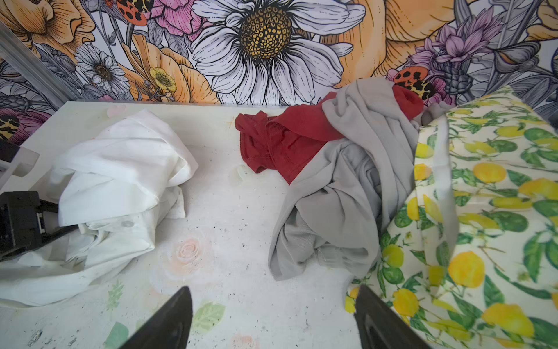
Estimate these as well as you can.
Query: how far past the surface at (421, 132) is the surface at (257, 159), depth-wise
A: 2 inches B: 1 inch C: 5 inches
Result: C
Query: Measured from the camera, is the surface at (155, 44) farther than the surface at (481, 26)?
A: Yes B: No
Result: A
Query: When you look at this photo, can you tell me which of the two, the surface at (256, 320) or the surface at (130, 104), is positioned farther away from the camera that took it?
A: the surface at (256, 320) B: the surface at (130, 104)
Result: B
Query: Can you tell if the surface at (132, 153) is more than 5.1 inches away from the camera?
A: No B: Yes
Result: B
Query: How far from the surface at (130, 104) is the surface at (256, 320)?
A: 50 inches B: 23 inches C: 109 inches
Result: B
